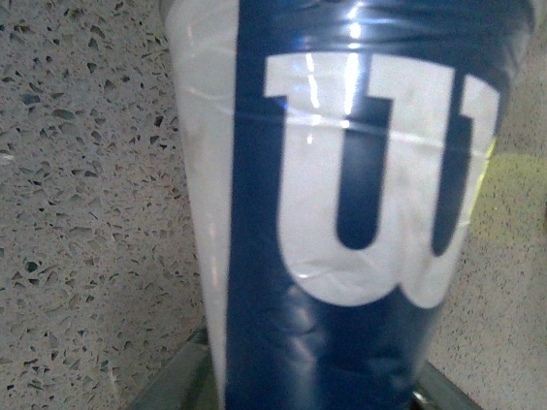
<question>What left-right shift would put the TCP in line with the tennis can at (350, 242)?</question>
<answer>right by 7 mm</answer>
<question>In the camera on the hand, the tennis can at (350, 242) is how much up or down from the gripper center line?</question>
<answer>up by 40 mm</answer>
